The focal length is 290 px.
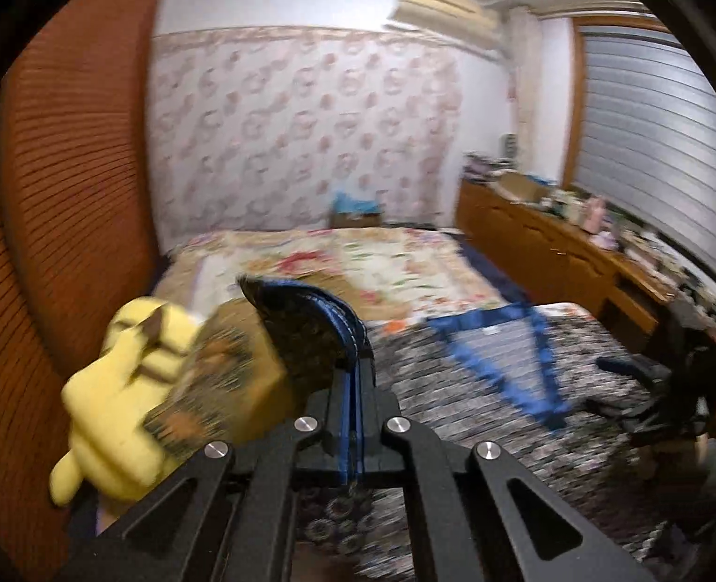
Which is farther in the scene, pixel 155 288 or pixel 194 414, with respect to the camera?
pixel 155 288

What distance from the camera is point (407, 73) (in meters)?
1.548

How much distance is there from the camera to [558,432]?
241 mm

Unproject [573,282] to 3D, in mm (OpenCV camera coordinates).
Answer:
(1124, -55, 1202)

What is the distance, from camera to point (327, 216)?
6.429 feet

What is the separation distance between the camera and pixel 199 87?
50.71 inches

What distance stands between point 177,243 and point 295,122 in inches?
46.15

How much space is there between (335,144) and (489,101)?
1.275m

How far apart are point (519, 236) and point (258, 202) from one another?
1.688m

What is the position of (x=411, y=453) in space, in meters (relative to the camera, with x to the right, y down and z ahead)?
(0.014, 0.040, 0.063)

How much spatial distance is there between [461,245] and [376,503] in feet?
4.503

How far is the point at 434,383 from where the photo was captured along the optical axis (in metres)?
0.301

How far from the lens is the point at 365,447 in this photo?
0.224 feet

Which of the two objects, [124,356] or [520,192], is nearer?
[124,356]

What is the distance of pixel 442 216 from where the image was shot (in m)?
2.154

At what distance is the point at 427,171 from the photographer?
76.78 inches

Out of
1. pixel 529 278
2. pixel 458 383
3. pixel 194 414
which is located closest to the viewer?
pixel 194 414
